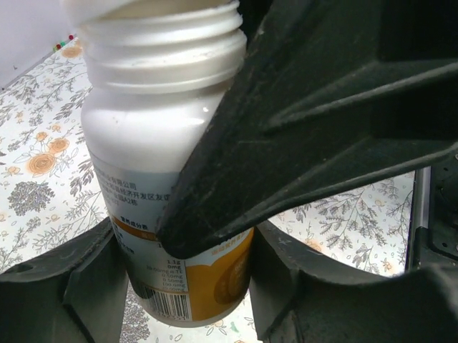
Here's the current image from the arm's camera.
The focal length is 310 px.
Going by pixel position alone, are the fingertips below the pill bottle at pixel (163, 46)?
Yes.
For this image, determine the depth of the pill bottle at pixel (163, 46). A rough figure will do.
The pill bottle at pixel (163, 46) is at a depth of 6 cm.
